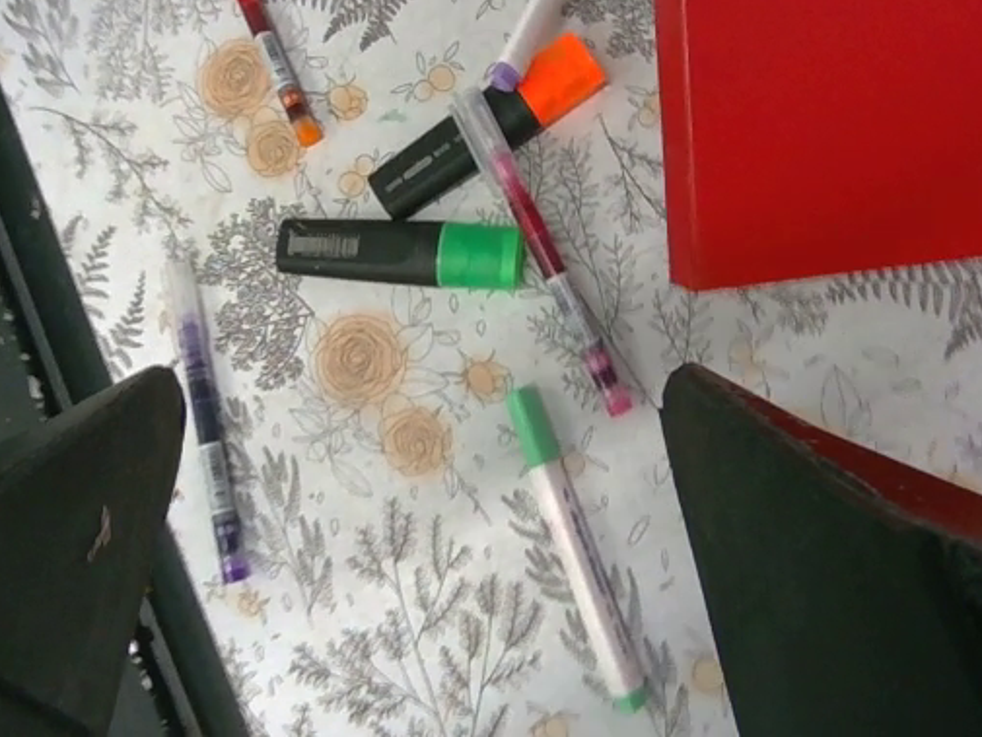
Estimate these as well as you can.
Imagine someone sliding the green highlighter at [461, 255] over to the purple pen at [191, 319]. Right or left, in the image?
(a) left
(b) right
(a)
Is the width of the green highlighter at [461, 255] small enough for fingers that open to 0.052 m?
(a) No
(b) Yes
(b)
